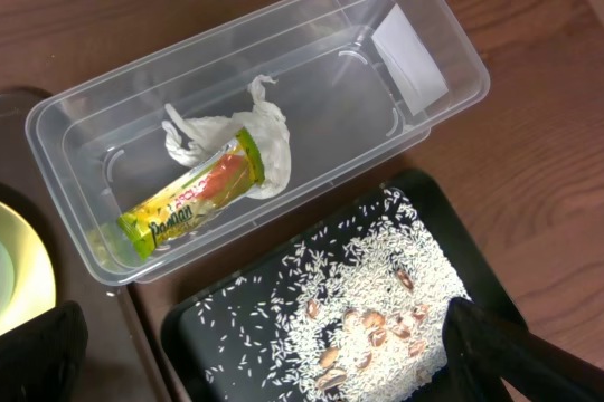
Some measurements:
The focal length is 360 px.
The white label at column 413, row 68 reaches the black tray at column 187, row 342 after moving, by the camera's directions, 205 mm left, 246 mm down and 19 mm back.
The horizontal direction the white label must move in the image to reach the snack wrapper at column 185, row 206 is left.
the on-screen vertical direction for getting the snack wrapper to the black tray at column 187, row 342 is down
